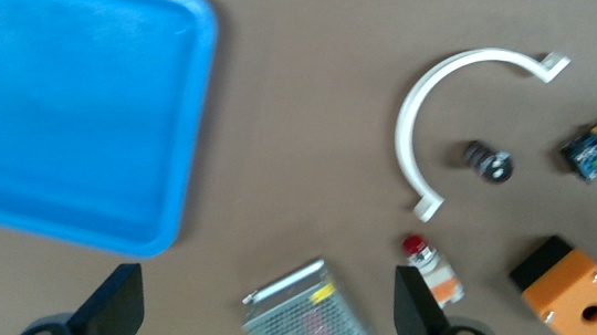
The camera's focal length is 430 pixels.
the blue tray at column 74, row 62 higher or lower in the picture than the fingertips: Higher
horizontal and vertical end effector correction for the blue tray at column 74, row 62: Left 201 mm and up 103 mm
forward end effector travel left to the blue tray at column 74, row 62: 252 mm
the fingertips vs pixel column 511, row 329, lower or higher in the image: Higher
